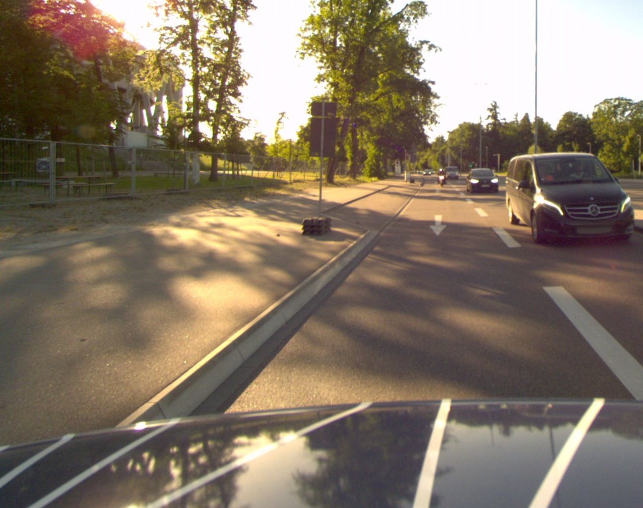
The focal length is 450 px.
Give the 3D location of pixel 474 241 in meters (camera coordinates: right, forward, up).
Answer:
(3.47, 9.83, 0.20)

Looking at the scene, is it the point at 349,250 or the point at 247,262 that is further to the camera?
the point at 349,250

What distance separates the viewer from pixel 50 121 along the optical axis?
3178 cm

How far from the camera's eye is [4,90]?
28186 millimetres

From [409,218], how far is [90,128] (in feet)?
67.1

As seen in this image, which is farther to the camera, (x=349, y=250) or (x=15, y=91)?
(x=15, y=91)

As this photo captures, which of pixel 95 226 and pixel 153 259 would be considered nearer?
pixel 153 259

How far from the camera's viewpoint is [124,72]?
30.3 metres

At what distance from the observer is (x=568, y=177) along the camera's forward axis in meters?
9.71

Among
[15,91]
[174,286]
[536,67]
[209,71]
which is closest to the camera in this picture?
[174,286]

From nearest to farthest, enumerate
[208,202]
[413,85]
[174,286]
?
[174,286] < [208,202] < [413,85]

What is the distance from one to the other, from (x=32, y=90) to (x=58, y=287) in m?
26.6

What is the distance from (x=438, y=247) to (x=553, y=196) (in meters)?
2.68

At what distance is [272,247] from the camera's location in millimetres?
9670

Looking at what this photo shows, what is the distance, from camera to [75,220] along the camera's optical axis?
13.9 m

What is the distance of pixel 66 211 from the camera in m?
16.0

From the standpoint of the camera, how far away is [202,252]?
924cm

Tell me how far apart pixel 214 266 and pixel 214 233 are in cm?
396

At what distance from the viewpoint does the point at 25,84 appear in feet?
91.6

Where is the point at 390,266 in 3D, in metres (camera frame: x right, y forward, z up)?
(1.28, 8.15, -0.24)

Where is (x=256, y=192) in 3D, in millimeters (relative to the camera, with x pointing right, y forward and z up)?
(-3167, 26366, 3451)

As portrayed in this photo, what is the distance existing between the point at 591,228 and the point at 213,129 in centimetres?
3238

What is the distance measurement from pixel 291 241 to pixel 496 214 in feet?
26.5
